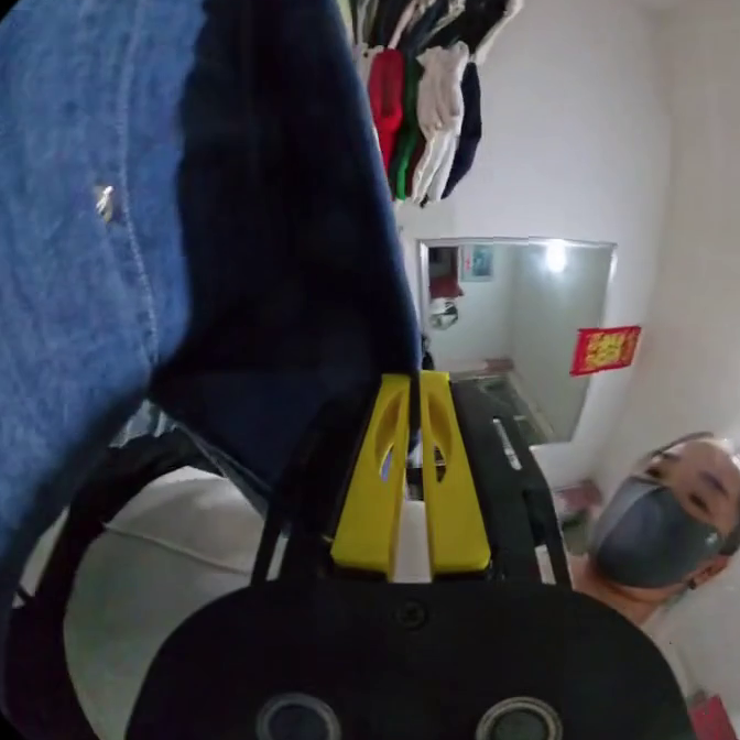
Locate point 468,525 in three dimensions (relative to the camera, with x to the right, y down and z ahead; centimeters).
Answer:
(2.2, 3.7, 6.5)

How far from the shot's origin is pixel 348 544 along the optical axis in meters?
0.065

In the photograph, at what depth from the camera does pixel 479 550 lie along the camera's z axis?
0.196 ft

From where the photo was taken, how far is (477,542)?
6.1 cm

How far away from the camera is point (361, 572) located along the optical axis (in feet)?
0.201

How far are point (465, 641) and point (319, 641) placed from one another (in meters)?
0.025

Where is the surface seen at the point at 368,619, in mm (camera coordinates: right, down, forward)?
(-2, 43, 45)

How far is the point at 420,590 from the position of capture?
0.049m

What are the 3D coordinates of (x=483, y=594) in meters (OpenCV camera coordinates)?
(0.019, 0.041, 0.045)

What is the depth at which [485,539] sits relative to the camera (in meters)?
0.062

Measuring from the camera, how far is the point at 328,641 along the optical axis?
0.042 meters

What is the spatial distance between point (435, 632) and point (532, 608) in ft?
0.060

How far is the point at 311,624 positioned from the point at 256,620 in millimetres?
11

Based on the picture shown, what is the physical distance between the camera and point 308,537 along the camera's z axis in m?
0.067

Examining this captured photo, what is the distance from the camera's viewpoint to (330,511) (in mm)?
72
